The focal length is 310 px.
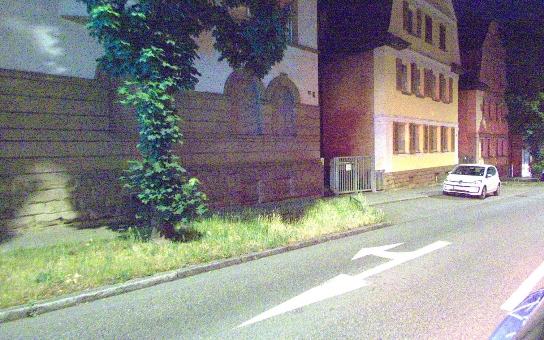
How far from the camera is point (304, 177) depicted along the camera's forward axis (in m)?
10.9

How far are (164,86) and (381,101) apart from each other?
1227cm

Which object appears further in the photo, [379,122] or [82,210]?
[379,122]

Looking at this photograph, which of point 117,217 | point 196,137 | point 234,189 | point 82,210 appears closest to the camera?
point 82,210

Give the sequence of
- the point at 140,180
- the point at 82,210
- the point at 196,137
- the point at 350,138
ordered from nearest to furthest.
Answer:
the point at 140,180 < the point at 82,210 < the point at 196,137 < the point at 350,138

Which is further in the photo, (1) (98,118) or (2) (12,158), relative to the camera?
(1) (98,118)

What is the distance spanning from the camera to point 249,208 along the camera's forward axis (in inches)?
345

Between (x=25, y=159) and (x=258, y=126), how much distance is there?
588 cm

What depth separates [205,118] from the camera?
27.6ft

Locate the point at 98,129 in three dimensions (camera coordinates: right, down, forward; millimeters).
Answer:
(-3799, -865, 6715)

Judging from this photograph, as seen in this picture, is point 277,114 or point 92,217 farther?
point 277,114

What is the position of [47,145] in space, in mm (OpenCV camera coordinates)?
(-4499, -479, 6140)

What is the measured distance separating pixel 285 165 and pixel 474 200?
808 centimetres

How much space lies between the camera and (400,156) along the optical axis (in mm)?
15426

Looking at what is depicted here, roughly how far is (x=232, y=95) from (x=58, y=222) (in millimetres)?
5261

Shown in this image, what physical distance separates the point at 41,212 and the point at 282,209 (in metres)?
5.11

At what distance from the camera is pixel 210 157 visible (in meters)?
8.55

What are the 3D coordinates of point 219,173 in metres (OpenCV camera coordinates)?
(-1.47, 0.09, 8.68)

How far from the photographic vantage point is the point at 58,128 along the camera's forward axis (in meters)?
6.27

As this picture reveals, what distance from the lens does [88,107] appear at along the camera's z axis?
6.58m

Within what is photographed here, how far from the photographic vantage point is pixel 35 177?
602 cm

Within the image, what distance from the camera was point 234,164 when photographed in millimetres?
9016

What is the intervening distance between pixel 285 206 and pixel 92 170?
17.1 feet
